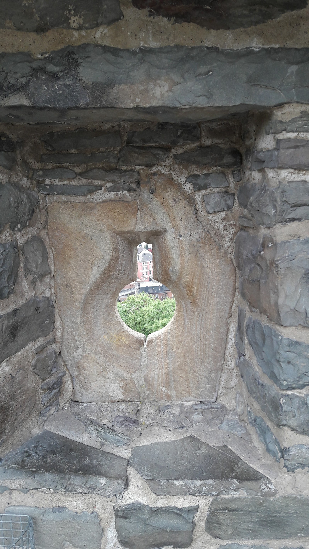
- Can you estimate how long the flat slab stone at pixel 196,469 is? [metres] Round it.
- Approx. 0.4 m.
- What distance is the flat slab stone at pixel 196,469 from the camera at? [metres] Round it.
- Approx. 1.2 m.
